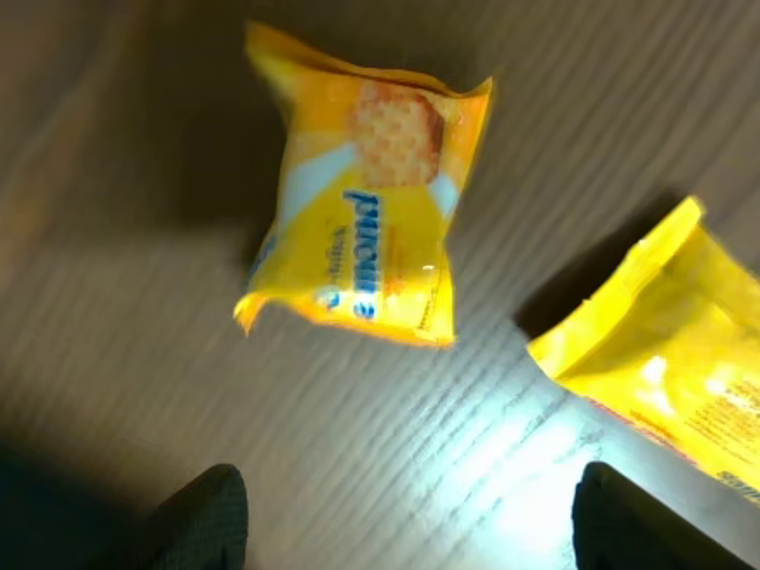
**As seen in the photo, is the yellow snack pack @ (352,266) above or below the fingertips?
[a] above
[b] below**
a

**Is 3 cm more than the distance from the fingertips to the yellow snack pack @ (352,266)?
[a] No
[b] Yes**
a

